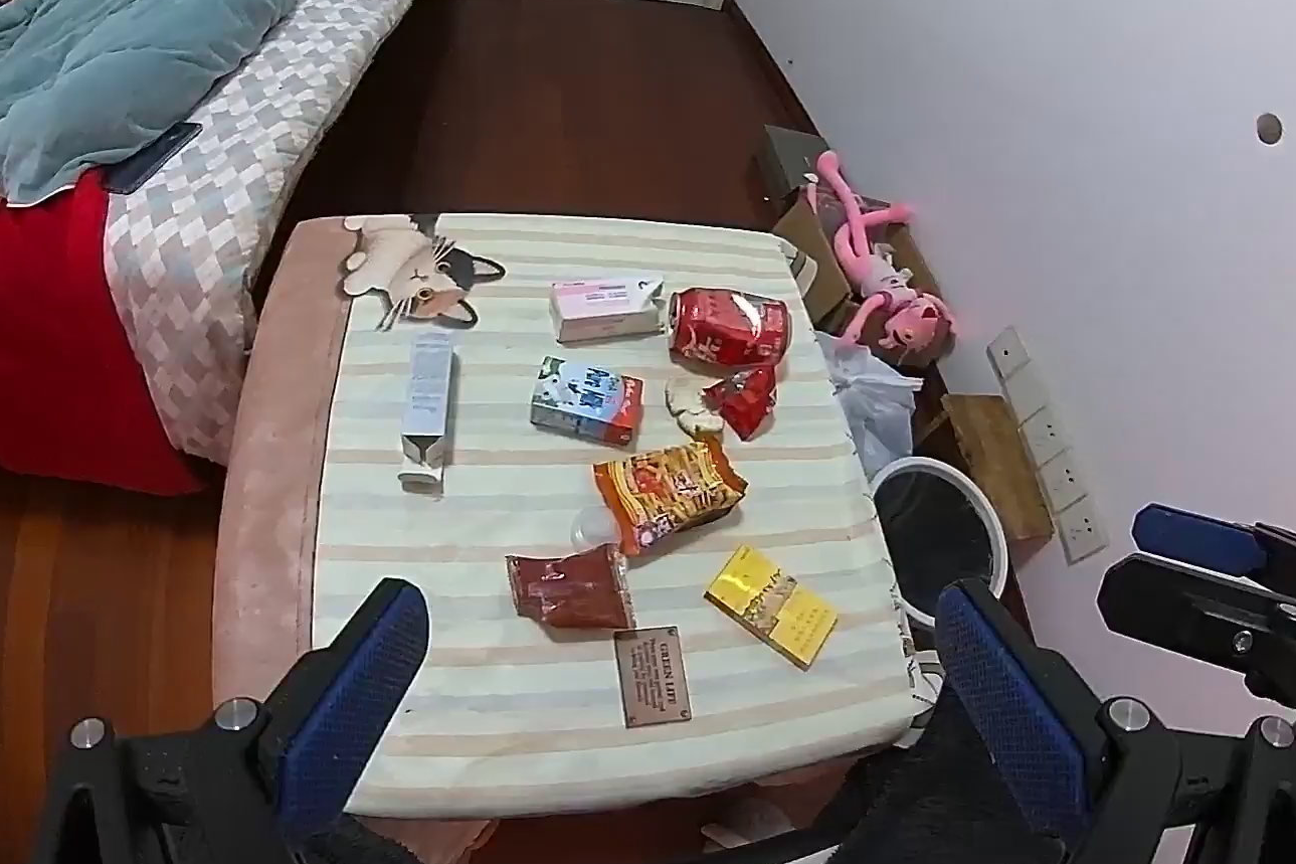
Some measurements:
Prompt: Would tapping the white round trash bin located at (938, 521) from the right move it closer to the middle of the image?
Response: yes

Prompt: If a box is put right beside the pink plush toy on its left-hand side in the picture, is it horizontally closer to the small packet located at (671, 490) than the pink plush toy is?
Response: yes

Prompt: Panning which way, right or left, would carry the white round trash bin located at (938, 521) out of view before it ever reaches the centre?
Response: left

Prompt: Starting from the centre of the picture, which direction leads away from the pink plush toy, right or left?
Response: left

